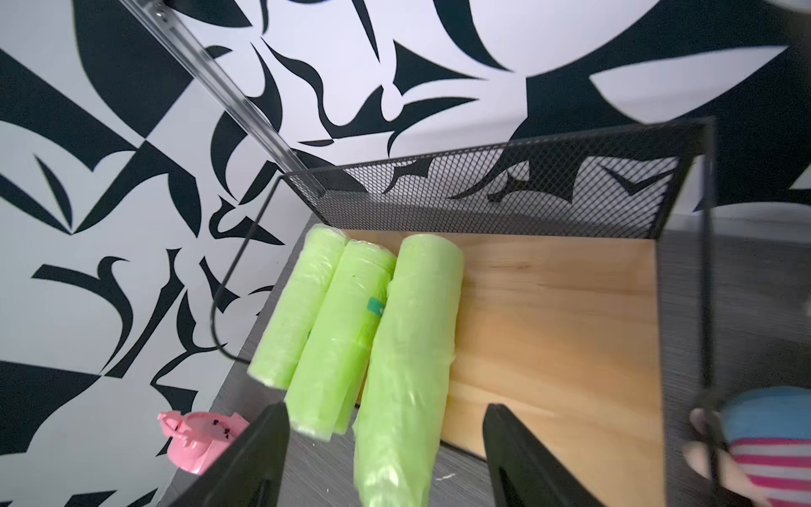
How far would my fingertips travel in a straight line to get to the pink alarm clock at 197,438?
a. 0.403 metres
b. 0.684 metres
a
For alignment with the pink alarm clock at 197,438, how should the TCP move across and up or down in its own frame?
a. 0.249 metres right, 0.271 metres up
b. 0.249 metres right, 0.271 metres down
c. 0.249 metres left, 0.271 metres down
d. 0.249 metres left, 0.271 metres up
c
